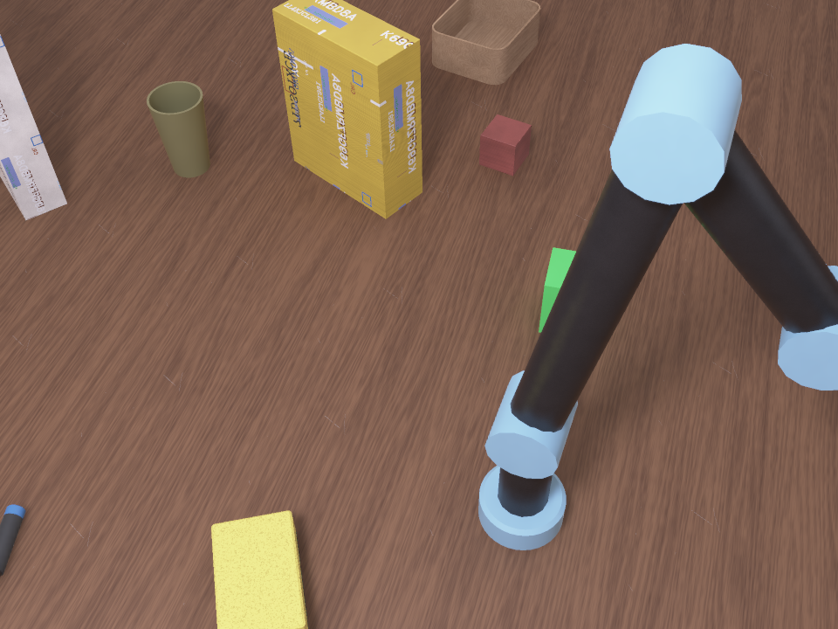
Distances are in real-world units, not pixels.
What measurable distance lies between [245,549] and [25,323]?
0.414m

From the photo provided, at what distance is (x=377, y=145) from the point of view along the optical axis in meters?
1.070

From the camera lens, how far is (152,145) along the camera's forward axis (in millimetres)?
1250

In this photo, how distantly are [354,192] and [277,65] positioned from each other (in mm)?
317

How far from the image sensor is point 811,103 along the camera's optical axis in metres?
1.288

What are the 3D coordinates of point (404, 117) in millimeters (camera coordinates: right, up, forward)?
(-16, 223, 1069)

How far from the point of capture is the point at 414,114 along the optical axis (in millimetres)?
1079

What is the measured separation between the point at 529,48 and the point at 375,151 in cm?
40.9

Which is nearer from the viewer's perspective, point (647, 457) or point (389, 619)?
point (389, 619)

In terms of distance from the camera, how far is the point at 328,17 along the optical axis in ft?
3.434

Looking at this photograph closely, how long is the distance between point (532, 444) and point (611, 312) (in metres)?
0.160

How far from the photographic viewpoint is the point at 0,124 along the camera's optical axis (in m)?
1.060

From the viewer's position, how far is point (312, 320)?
1045 mm

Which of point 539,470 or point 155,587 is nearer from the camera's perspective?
point 539,470

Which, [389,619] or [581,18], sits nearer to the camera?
[389,619]

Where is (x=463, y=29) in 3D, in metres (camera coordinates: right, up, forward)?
(0.067, 0.427, 1.416)

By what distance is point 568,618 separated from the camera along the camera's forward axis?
2.678ft
